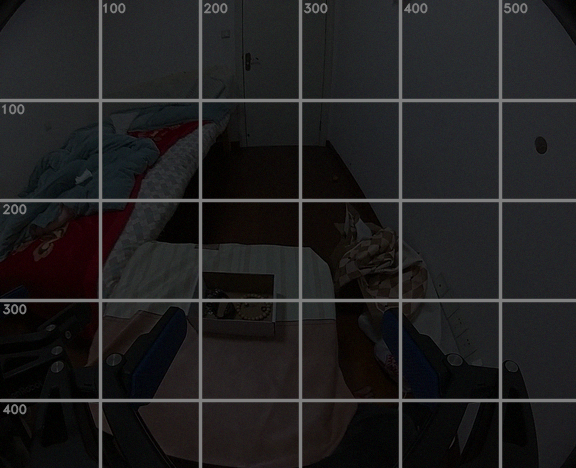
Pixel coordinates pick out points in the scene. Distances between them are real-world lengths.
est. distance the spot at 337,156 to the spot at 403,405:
208.2 cm
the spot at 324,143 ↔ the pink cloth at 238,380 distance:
253.6 cm
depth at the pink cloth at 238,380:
39.5 cm
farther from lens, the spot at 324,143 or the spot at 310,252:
The spot at 324,143
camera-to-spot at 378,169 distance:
135.4 cm
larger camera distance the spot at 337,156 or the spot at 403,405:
The spot at 337,156
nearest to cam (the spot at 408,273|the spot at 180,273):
The spot at 180,273
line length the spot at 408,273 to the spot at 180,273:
80.8 cm
